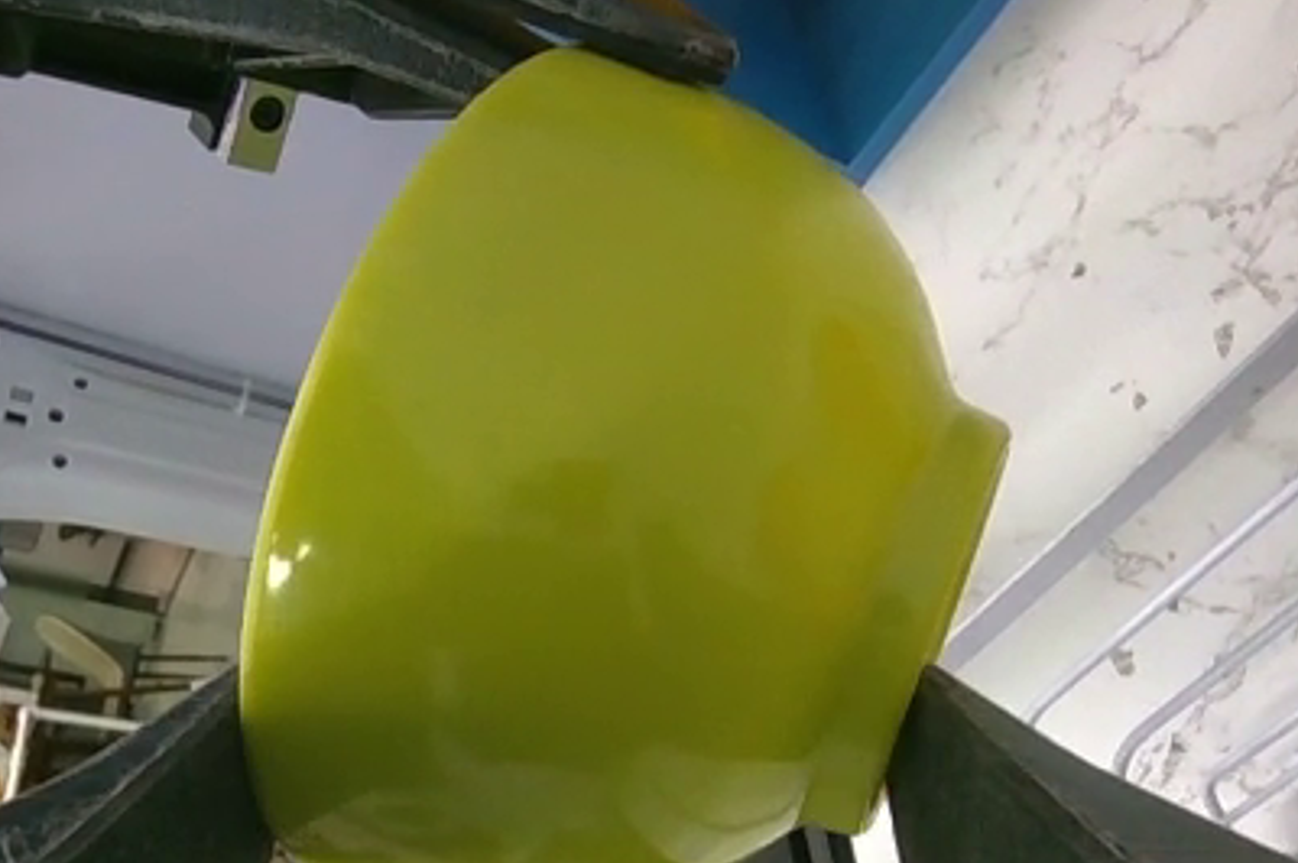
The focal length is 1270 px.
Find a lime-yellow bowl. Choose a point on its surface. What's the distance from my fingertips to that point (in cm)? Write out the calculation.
Where the fingertips would meet: at (585, 690), depth ≈ 14.9 cm
Lime-yellow bowl: at (631, 491), depth ≈ 11.5 cm
Ahead = object depth − fingertip depth = 11.5 − 14.9 = -3.4 cm
Right of the fingertips ≈ 0.5 cm
Down from the fingertips ≈ -2.3 cm
Straight-line distance = √(ahead² + right² + down²) = √((-3.4)² + 0.5² + (-2.3)²) = 4.1 cm
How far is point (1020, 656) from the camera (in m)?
0.432
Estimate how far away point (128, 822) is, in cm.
10.0
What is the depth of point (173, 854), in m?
0.110
